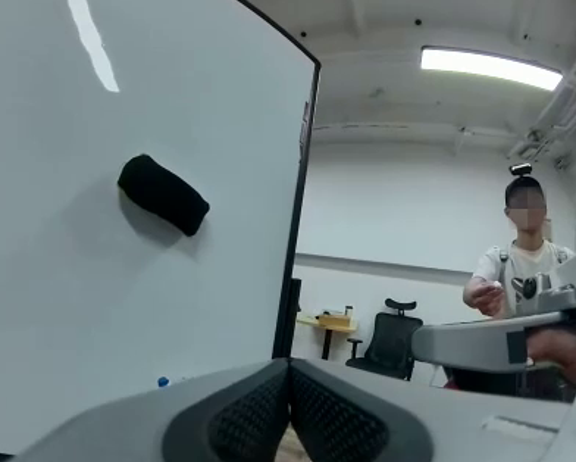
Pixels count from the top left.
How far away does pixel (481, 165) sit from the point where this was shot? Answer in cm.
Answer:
246.0 cm
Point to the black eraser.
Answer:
(165, 193)
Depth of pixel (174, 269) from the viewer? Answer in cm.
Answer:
28.7 cm
